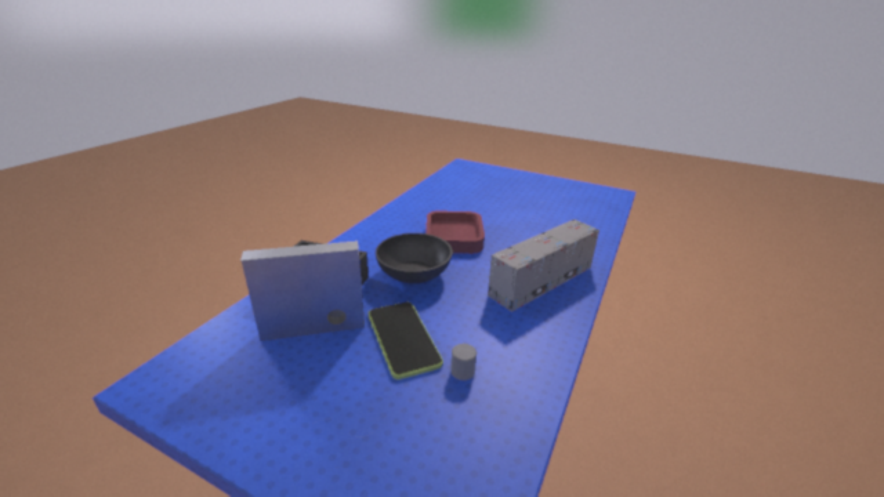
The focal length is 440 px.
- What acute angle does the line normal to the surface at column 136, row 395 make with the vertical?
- 0 deg.
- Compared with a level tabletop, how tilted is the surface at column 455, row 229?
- 0 deg.
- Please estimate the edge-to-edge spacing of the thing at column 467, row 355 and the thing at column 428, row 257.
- 157 millimeters.
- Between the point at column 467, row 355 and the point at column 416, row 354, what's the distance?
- 76 millimeters.
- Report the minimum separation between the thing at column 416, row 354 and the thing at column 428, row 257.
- 35 millimeters.
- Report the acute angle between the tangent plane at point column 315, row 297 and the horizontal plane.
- 90 deg.
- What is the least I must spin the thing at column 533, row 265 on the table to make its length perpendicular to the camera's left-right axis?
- 50 deg.
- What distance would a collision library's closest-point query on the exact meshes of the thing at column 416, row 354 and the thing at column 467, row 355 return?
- 11 millimeters.
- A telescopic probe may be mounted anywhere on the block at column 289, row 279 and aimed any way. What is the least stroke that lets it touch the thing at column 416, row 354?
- 7 millimeters.
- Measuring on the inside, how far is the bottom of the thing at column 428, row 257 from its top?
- 42 millimeters.
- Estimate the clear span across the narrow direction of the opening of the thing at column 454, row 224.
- 96 millimeters.
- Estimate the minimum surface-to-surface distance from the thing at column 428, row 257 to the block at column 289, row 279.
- 74 millimeters.
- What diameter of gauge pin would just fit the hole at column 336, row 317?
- 26 millimeters.
